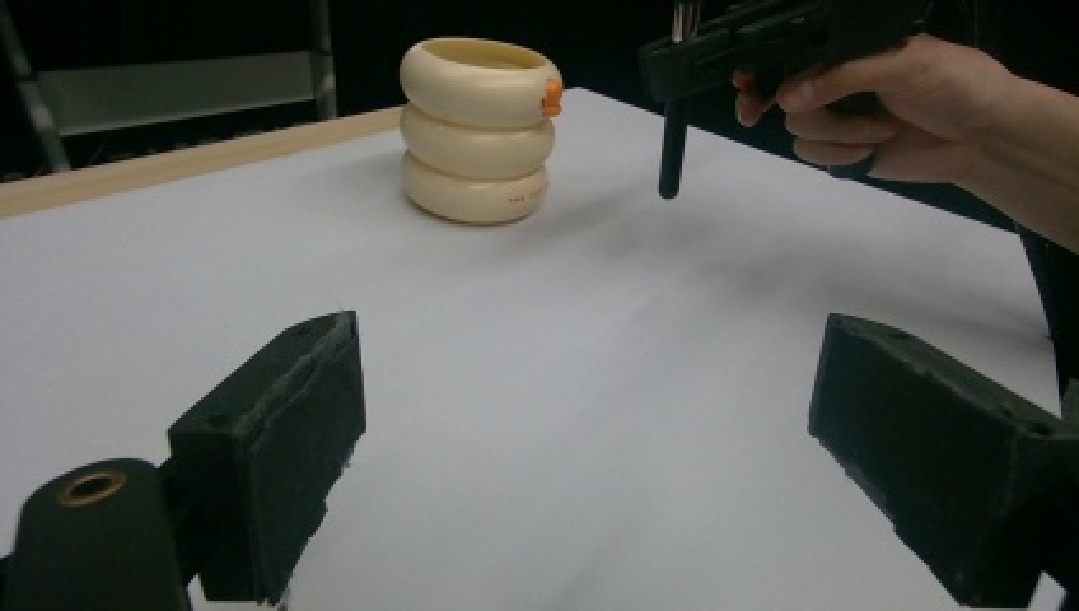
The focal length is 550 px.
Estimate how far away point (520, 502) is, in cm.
20.9
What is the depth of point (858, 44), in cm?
25.4
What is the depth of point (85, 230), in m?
0.304
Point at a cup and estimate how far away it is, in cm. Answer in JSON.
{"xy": [482, 85], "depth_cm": 31.5}
